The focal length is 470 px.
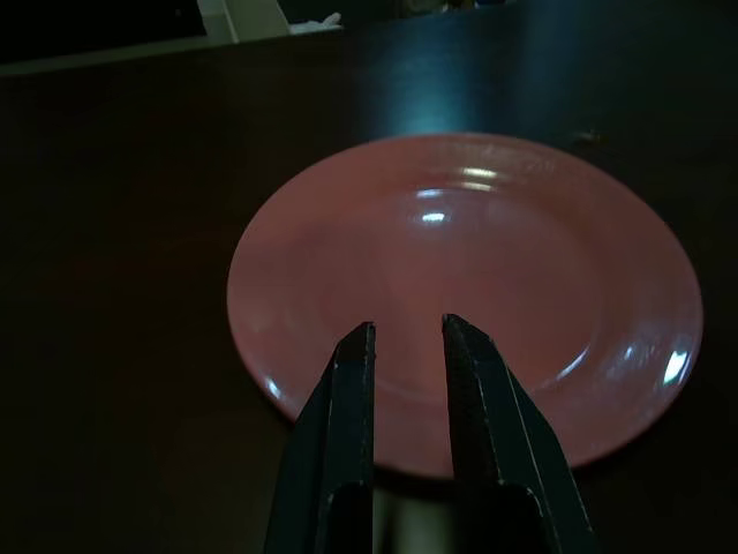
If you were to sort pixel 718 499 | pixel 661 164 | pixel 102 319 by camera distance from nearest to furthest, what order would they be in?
pixel 718 499
pixel 102 319
pixel 661 164

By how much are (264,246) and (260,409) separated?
0.079m

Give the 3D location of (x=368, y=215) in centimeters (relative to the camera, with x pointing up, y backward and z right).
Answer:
(3.3, -26.1, -0.2)

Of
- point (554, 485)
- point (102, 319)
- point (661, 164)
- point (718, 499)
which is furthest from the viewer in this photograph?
point (661, 164)

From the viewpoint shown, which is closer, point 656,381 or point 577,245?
point 656,381

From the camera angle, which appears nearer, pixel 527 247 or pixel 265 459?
pixel 265 459

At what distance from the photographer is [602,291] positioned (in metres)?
0.214

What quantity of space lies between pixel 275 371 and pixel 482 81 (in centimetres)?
31.1

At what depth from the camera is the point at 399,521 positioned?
161 millimetres

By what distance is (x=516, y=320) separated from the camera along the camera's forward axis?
0.209 metres

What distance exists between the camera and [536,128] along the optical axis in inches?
13.15

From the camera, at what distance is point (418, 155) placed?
0.280 m

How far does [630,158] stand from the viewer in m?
0.304

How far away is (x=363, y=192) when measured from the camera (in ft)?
0.884

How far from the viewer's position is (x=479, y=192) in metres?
0.271

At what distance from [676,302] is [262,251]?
184 mm

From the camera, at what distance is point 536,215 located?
0.255 m

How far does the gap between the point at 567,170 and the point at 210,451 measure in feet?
0.744

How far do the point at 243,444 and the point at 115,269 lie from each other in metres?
0.132

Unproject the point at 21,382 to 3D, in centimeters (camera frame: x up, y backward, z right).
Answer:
(-4.8, -20.7, -15.4)

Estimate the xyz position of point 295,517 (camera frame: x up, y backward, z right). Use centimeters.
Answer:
(-3.3, -6.3, -1.0)

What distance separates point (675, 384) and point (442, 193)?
0.150 m
